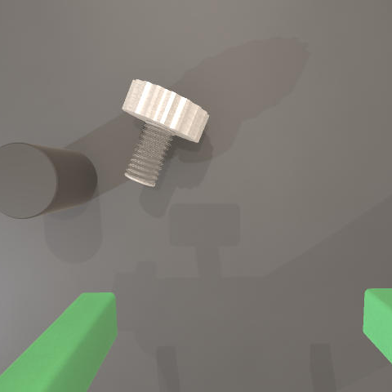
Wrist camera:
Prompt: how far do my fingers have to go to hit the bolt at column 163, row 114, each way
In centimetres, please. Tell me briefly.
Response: About 3.5 cm left, 8.1 cm up and 5.1 cm forward.

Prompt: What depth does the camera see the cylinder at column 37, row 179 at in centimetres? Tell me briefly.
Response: Its depth is about 15.0 cm.

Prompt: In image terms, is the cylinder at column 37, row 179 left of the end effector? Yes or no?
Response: yes

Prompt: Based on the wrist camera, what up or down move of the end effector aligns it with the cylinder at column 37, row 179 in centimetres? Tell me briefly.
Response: Around 4.7 cm up, I think.

